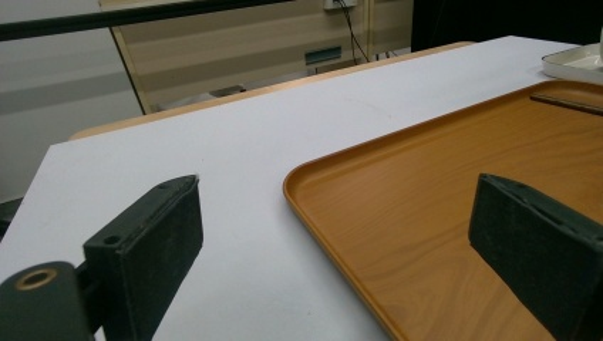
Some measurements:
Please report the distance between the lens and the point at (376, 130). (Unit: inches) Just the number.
12.8

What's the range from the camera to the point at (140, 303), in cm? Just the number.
6.2

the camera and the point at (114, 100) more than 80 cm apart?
yep

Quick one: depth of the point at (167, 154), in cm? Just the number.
32.3

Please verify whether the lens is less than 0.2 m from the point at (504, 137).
nope

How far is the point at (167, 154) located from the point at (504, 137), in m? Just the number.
0.332

